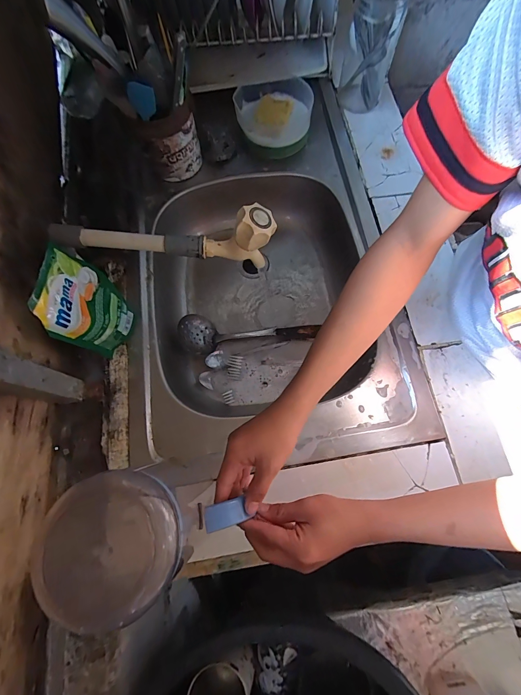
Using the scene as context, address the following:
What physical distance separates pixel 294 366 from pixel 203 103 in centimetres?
57.5

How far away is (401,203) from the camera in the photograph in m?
0.565

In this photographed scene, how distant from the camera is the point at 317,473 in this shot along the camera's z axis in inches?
17.04

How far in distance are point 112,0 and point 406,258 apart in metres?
0.611

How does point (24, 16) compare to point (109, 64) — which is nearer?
point (109, 64)

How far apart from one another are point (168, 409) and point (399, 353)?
1.240ft

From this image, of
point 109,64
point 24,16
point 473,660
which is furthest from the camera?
point 24,16

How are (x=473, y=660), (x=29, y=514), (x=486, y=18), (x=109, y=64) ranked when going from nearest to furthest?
(x=486, y=18) → (x=29, y=514) → (x=109, y=64) → (x=473, y=660)

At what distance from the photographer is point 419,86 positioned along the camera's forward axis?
0.934m

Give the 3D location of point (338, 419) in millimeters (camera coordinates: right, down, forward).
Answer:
(121, 110, 458)

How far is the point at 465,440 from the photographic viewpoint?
1.438 feet

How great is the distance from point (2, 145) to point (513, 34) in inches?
22.21

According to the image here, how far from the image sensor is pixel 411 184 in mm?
572

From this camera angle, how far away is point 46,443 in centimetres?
41.1

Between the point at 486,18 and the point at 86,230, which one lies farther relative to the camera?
the point at 86,230

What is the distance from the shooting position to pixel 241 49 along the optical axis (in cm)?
65.0

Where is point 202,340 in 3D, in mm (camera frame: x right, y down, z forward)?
(-114, -13, 617)

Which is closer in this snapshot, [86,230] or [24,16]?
[86,230]

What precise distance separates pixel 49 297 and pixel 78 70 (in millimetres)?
578

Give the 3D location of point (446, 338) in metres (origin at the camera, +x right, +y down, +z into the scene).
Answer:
(0.306, -0.014, 0.485)

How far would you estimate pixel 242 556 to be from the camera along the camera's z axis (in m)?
0.410

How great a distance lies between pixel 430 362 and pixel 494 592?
1.404 feet

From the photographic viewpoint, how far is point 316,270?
25.87 inches
